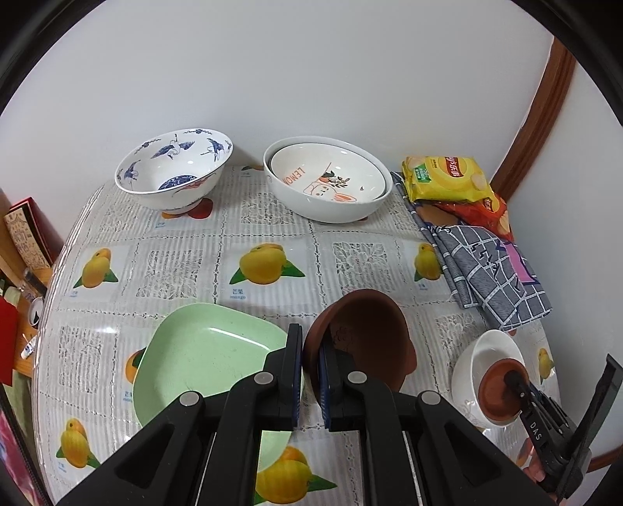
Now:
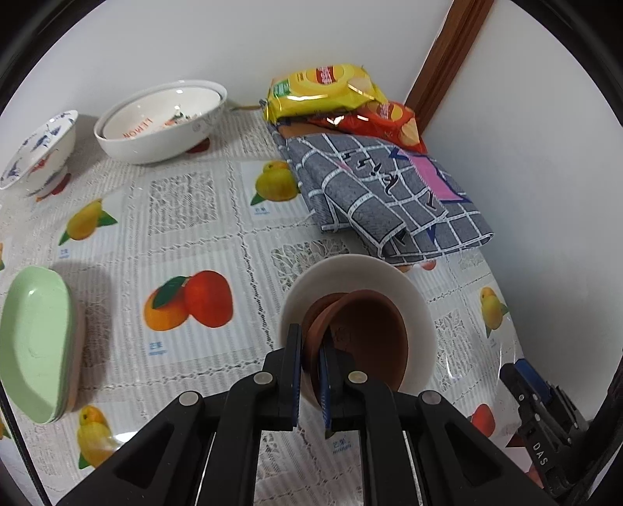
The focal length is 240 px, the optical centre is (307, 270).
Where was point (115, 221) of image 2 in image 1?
[302, 274]
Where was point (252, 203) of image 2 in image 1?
[415, 279]
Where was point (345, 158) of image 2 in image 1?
[473, 249]
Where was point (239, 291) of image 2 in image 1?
[419, 348]
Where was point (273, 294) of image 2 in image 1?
[438, 352]
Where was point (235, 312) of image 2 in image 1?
[417, 363]
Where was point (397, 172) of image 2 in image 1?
[499, 261]
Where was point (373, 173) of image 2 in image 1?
[487, 263]
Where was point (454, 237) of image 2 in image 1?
[529, 312]
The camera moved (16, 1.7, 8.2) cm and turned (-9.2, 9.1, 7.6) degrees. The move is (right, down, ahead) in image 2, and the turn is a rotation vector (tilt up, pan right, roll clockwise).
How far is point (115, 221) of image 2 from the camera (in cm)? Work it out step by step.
Match in image 1: (302, 274)
Lens distortion: too large to triangulate
Depth by eye ≈ 19.9 cm
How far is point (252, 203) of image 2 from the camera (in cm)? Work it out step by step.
Match in image 1: (415, 279)
Lens distortion: too large to triangulate
Depth by eye ≈ 25.4 cm
